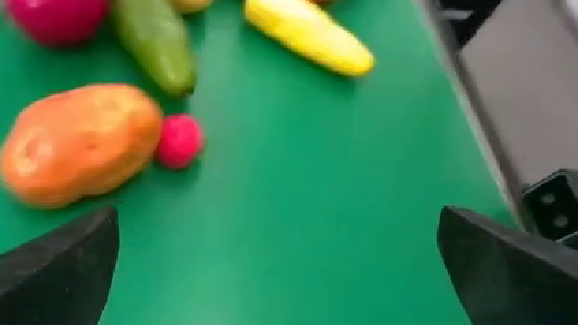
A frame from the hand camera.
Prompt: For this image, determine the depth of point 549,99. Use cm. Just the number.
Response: 205.5

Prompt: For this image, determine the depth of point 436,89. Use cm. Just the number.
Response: 42.4

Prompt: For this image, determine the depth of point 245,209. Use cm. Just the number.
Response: 29.5

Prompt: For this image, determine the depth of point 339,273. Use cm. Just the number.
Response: 29.1

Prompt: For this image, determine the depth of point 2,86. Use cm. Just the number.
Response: 28.8

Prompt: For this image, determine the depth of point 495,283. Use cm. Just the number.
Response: 9.2

